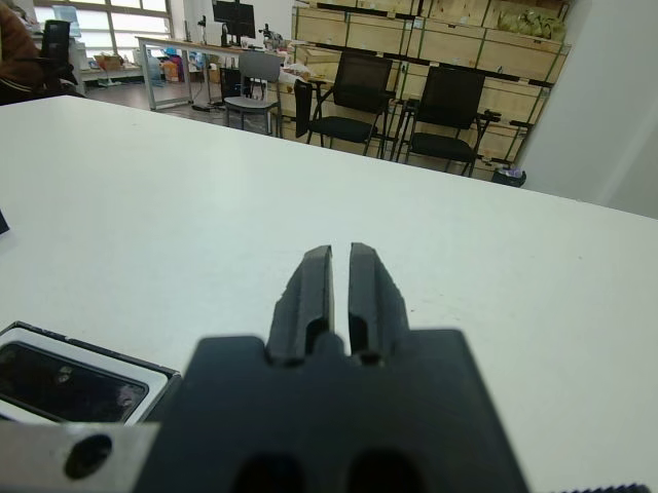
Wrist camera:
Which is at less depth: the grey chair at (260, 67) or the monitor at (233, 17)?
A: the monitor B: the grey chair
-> B
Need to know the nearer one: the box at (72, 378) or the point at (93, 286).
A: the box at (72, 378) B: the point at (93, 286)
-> A
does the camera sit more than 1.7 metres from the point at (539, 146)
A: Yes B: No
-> A
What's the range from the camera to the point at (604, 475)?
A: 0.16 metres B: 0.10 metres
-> A
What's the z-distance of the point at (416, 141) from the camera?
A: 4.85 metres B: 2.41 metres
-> B
